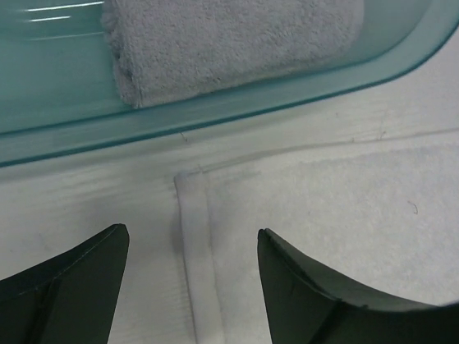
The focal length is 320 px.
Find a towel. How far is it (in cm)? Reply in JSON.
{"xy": [181, 48], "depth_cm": 15.2}
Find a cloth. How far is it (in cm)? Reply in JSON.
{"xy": [376, 209], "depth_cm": 23.6}
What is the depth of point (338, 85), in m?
0.227
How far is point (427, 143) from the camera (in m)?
0.242
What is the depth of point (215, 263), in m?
0.216
